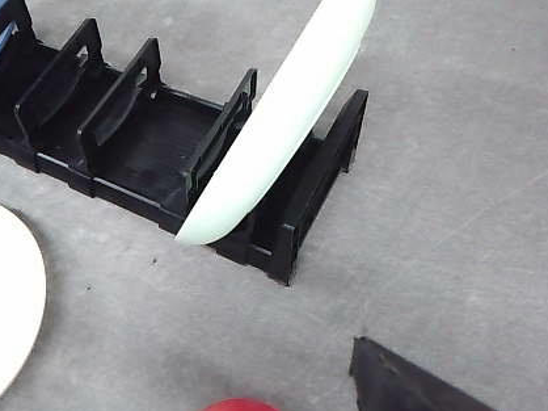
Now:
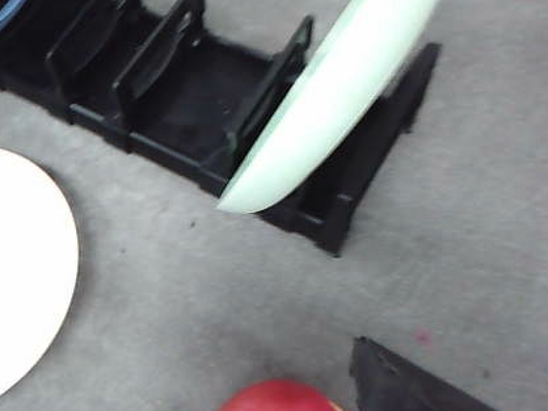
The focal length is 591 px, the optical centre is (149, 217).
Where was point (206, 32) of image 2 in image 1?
[162, 85]
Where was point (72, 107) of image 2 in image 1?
[39, 155]
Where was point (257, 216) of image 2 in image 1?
[214, 249]
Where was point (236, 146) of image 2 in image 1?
[192, 185]
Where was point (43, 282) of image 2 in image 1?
[12, 321]
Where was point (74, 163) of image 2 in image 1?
[41, 207]
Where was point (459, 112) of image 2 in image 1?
[391, 152]
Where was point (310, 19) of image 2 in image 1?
[253, 70]
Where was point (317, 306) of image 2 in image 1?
[272, 332]
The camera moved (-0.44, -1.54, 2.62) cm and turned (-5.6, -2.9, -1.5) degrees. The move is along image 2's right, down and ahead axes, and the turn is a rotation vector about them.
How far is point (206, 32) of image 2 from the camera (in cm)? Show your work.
Match in image 1: (162, 85)
Lens distortion: small
Without the rotation = (162, 85) rotated by (5.6, 2.9, 1.5) degrees = (197, 23)
Disparity in x = 197 - 206 = -9 px, too small to triangulate
Estimated depth ≈ 46.4 cm
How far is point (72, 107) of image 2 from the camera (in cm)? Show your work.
Match in image 1: (39, 155)
Lens distortion: small
Without the rotation = (39, 155) rotated by (5.6, 2.9, 1.5) degrees = (71, 94)
Disparity in y = 94 - 107 = -13 px
Pixels from centre = 94 - 217 = -123 px
Depth = (focal length · move down - pixels from centre · move ahead) / disparity = (591 · (-1.54) - (-123) · 2.62) / (-13) = (-910.14 - (-322.26)) / (-13) = -587.88 / (-13) = 45.2 cm
